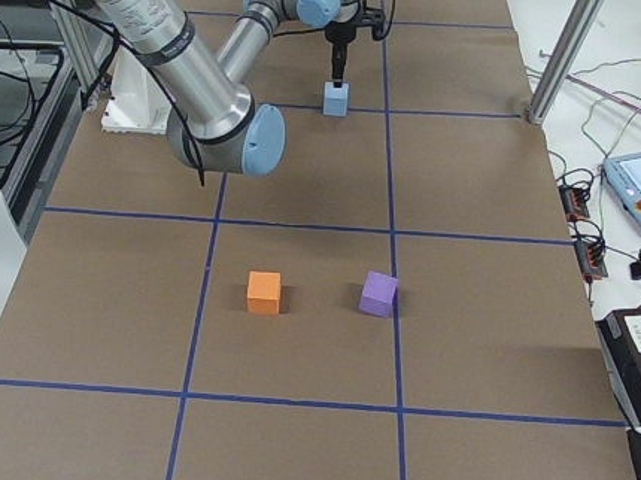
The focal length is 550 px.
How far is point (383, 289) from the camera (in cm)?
107.7
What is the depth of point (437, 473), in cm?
94.4
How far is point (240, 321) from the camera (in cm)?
110.6
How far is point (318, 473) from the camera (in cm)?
94.1
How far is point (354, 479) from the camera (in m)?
0.937
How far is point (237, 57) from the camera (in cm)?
107.2
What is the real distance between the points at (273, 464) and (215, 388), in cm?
17.5
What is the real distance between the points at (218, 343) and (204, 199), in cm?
36.9
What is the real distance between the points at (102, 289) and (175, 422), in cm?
33.2
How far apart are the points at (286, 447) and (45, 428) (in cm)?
43.2
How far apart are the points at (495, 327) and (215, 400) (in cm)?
57.0
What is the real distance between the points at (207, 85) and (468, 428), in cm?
73.9
